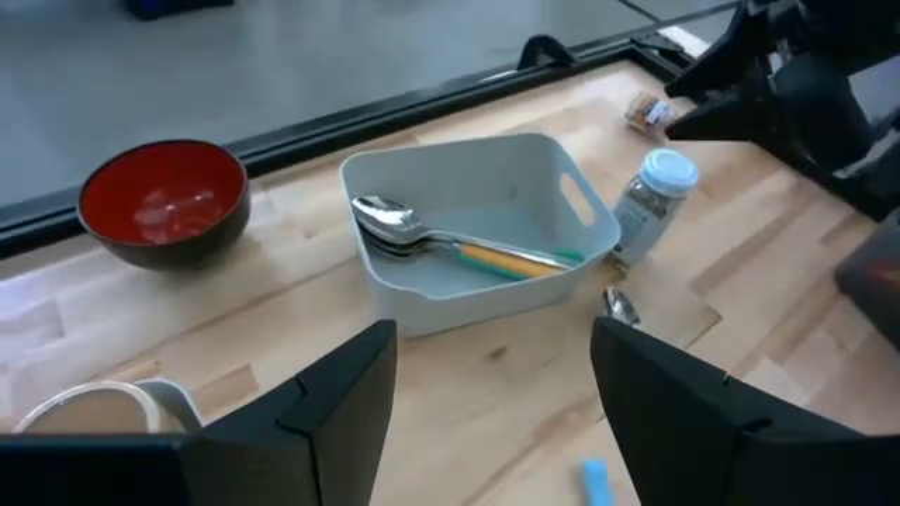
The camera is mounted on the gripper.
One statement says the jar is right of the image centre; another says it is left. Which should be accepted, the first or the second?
The first.

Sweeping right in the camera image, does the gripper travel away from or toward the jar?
Toward.

